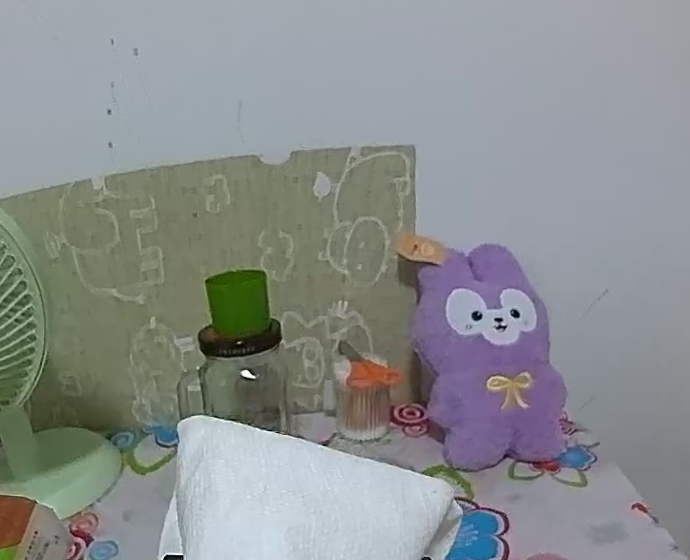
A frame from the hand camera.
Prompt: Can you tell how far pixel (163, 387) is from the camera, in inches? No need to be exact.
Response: The camera is separated from pixel (163, 387) by 24 inches.

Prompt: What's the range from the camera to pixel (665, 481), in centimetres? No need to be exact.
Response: Relative to the camera, pixel (665, 481) sits at a depth of 72 centimetres.

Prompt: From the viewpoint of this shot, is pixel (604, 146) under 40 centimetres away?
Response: No

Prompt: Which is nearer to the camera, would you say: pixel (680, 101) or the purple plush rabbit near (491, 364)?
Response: Between pixel (680, 101) and the purple plush rabbit near (491, 364), the lens is nearest to the purple plush rabbit near (491, 364).

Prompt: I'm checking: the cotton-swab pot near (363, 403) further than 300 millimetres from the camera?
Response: Yes

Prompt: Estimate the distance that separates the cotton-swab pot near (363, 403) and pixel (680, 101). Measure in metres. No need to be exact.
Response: Going straight from the cotton-swab pot near (363, 403) to pixel (680, 101) covers 0.52 metres.

